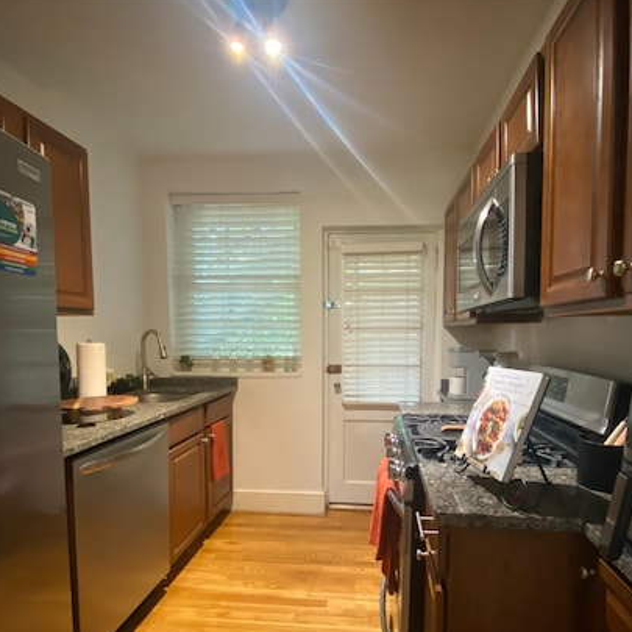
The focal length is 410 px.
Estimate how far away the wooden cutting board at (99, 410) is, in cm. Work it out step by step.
Opposite edges: (61, 409), (138, 403)
True size ≈ 34.2 cm
Size in pixels = √((138 − 61)² + (409 − 403)²) = 77 px
Distance from the camera = focal length × true size / size in pixels = 410 × 34.2 / 77 = 182.1 cm
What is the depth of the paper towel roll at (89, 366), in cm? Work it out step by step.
Opposite edges: (90, 341), (93, 397)
True size ≈ 27.3 cm
Size in pixels = √((93 − 90)² + (397 − 341)²) = 56 px
Distance from the camera = focal length × true size / size in pixels = 410 × 27.3 / 56 = 199.9 cm
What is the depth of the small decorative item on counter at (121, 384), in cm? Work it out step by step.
Opposite edges: (107, 386), (139, 382)
True size ≈ 21.8 cm
Size in pixels = √((139 − 107)² + (386 − 382)²) = 32 px
Distance from the camera = focal length × true size / size in pixels = 410 × 21.8 / 32 = 279.3 cm
